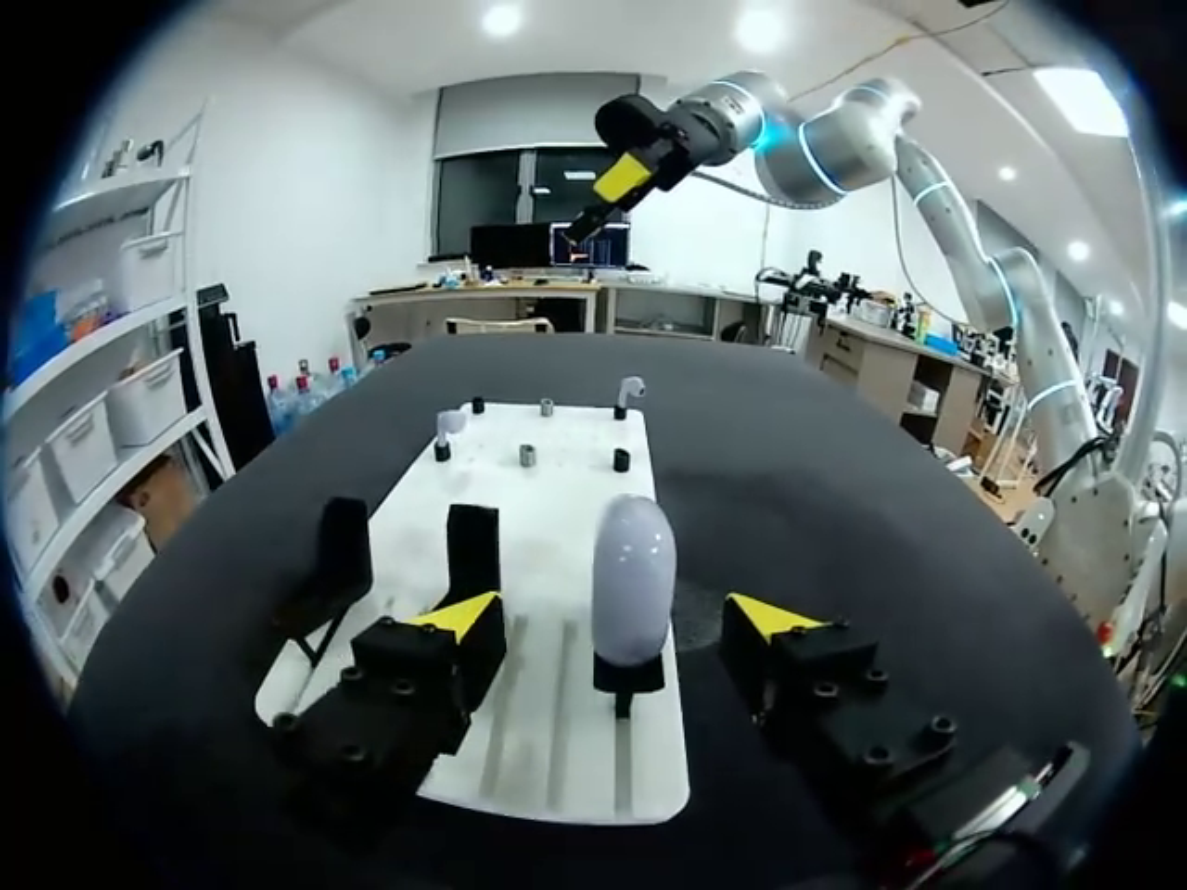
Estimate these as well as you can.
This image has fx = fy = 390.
**Set the gripper width for the pale lavender earbud case: how wide is it?**
Roughly 22 millimeters.

**Which of the white board and the pale lavender earbud case is at the front, depth-wise?**
The pale lavender earbud case.

